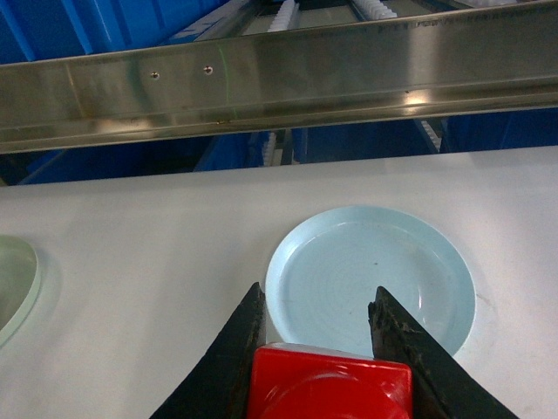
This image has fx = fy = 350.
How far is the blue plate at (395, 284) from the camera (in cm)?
31.1
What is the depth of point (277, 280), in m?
0.340
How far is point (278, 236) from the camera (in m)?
0.389
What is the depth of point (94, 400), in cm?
29.3
